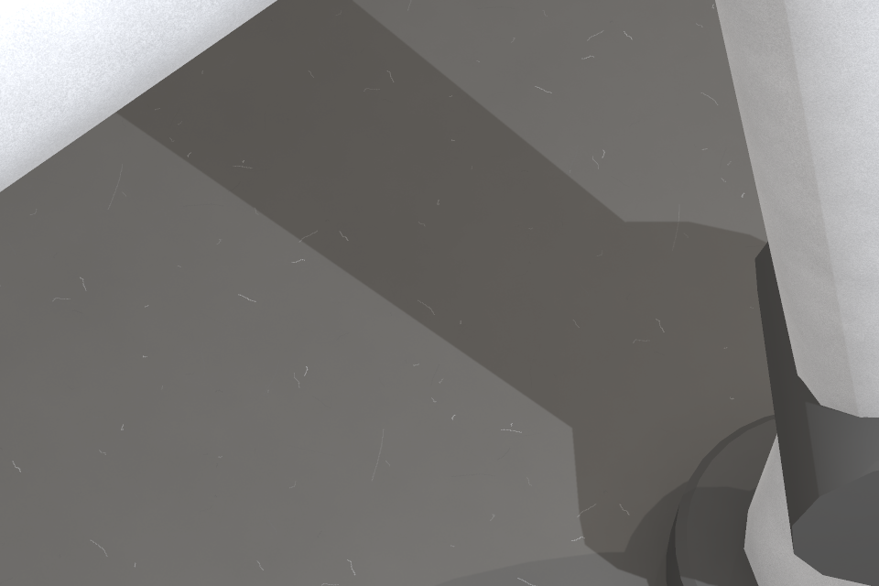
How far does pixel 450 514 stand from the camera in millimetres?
940

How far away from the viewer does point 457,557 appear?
0.929 meters

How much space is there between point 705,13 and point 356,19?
17.0 cm

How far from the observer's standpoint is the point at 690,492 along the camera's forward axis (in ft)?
2.997

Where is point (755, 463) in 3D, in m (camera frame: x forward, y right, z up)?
(0.921, 0.130, -0.070)

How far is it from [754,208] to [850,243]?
1.265 ft

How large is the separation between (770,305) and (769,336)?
11mm

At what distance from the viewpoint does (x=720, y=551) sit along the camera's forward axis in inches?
35.36

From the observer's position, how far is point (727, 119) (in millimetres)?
1059

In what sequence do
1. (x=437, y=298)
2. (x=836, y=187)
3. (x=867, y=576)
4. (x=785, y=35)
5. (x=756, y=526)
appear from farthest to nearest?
(x=437, y=298) > (x=756, y=526) > (x=867, y=576) > (x=836, y=187) > (x=785, y=35)

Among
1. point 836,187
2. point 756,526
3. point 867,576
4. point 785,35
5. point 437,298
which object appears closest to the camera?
point 785,35

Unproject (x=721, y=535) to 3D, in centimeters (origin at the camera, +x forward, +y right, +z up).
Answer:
(90.2, 11.3, -9.7)

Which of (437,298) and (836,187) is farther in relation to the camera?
(437,298)

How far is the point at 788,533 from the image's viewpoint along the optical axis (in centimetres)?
84.5

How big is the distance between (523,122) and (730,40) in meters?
0.448

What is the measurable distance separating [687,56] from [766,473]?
0.923ft

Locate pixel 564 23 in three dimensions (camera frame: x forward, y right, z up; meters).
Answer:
(1.085, 0.060, 0.130)

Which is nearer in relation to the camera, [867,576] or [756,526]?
[867,576]

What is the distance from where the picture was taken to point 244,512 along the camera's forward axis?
93.5cm

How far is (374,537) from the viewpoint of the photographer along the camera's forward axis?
0.932 meters

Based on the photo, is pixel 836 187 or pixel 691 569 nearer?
pixel 836 187

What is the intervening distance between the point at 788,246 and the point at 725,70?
0.414 metres

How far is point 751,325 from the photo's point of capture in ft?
3.274
